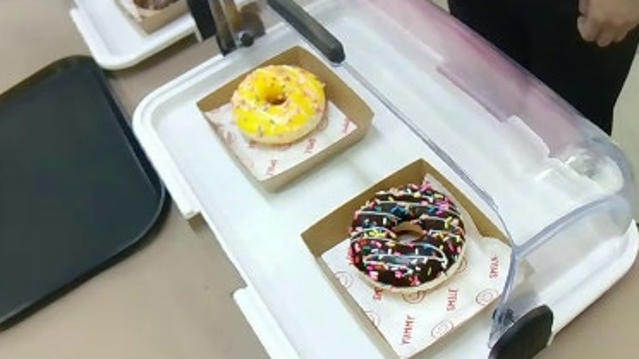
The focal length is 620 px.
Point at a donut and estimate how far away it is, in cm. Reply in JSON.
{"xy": [409, 229], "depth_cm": 48.3}
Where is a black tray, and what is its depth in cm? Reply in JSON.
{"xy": [47, 191], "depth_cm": 66.2}
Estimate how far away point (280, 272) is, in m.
0.528
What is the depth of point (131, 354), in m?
0.519
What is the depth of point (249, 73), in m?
0.654
